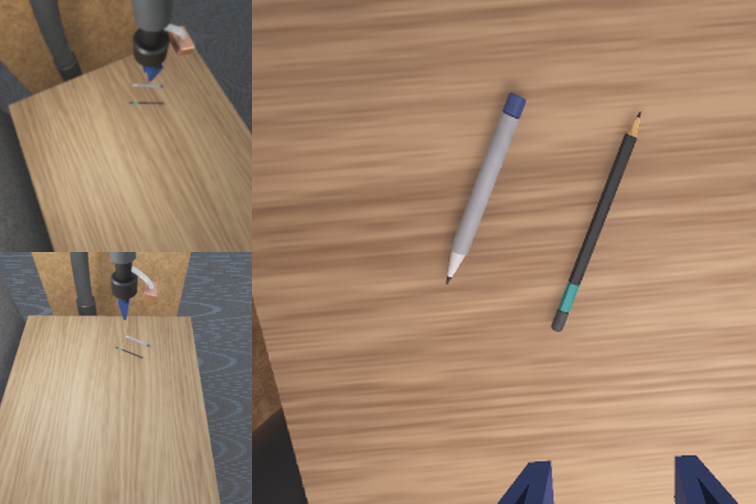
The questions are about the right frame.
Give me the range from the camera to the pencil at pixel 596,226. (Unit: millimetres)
296 millimetres
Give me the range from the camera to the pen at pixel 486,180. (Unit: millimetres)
299 millimetres
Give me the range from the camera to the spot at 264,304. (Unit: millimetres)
352 millimetres
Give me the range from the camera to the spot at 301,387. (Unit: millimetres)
362 millimetres
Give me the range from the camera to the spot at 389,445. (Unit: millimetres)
361 millimetres
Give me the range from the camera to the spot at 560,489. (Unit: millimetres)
348 millimetres
